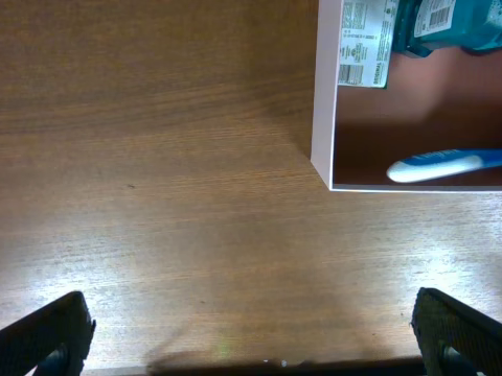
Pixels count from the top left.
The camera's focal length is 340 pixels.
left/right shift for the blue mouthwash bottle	Right 12.4 cm
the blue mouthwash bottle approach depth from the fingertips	13.9 cm
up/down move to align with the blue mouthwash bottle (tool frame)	Up 7.2 cm
